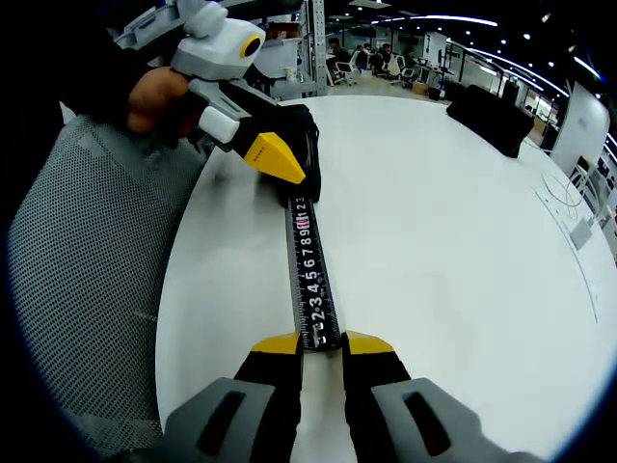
Q1. What distance is there between the point at x=282, y=167 and the point at x=172, y=333, in cm?
A1. 16.5 cm.

Q2. Which of the two, the point at x=262, y=68 or the point at x=150, y=246, is further from the camera?
A2. The point at x=262, y=68.

Q3. what is distance of the point at x=448, y=328 to the camera
Measure in cm.
A3. 11.7 cm.

Q4. What's the distance to the point at x=172, y=333 from the camera position, in cm?
A4. 12.4 cm.

Q5. What distance separates the point at x=282, y=167 from the camera, in cm?
A5. 15.2 cm.

Q6. Depth check: which is nearer the camera, the point at x=423, y=132 or the point at x=296, y=101?
A6. The point at x=423, y=132.

Q7. How long would a straight line from the point at x=423, y=132 to the point at x=262, y=68 be, in cm?
A7. 101.4 cm.

